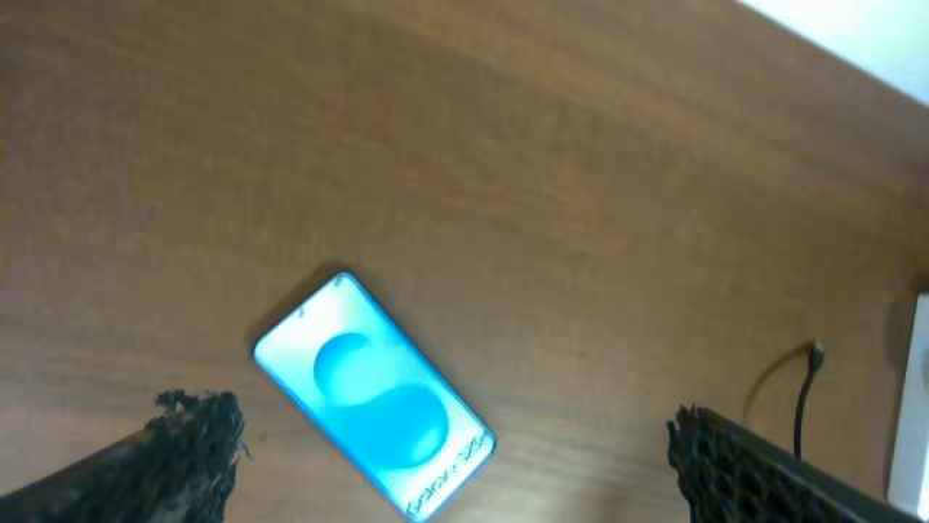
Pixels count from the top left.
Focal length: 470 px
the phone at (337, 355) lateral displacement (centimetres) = 8 to the left
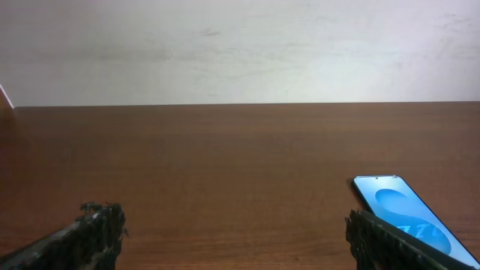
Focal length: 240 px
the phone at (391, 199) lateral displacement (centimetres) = 20 to the right
